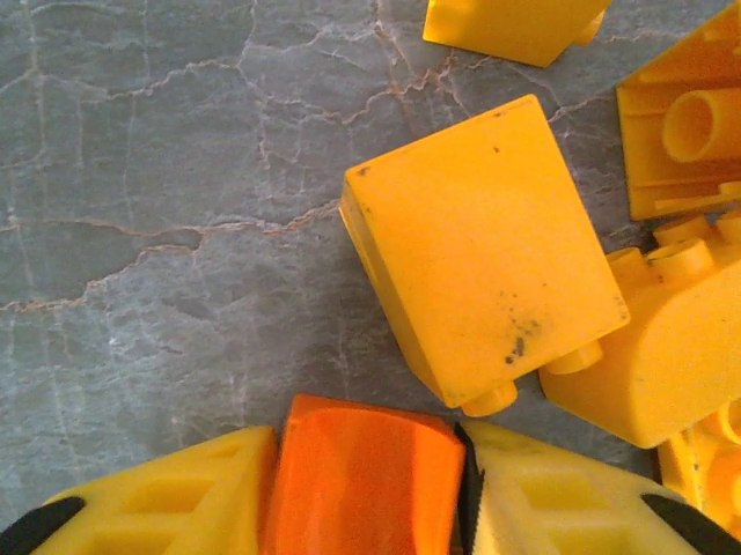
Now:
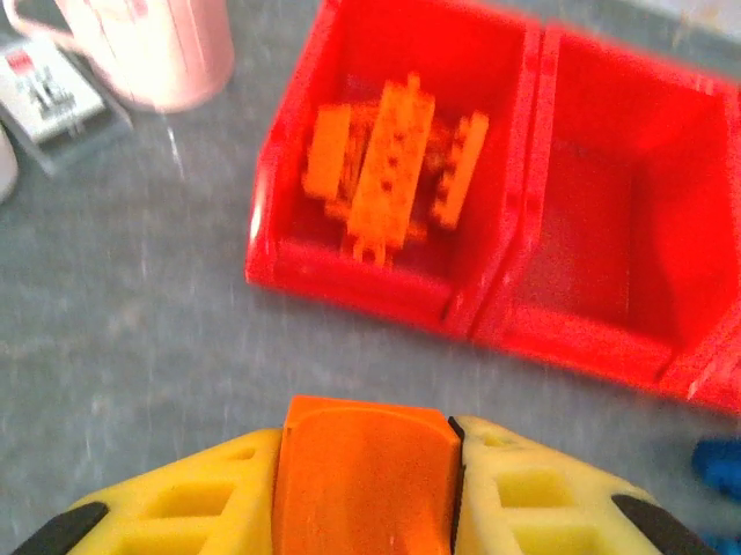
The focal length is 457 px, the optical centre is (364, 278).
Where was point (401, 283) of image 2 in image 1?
out of view
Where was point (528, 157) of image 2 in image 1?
out of view
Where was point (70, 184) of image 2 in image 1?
out of view
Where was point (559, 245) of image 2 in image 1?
out of view
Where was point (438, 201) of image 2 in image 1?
out of view
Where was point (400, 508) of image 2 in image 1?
moved
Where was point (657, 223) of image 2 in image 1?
out of view
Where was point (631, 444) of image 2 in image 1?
out of view
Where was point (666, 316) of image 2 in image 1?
out of view
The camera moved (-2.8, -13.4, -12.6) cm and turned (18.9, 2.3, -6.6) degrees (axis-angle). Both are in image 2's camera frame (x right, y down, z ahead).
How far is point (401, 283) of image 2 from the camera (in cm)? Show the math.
Same point in image 1: out of view, so can't triangulate
Depth by eye ~ 22.6 cm
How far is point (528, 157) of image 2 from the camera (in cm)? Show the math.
Same point in image 1: out of view, so can't triangulate
Depth by eye ~ 22.3 cm
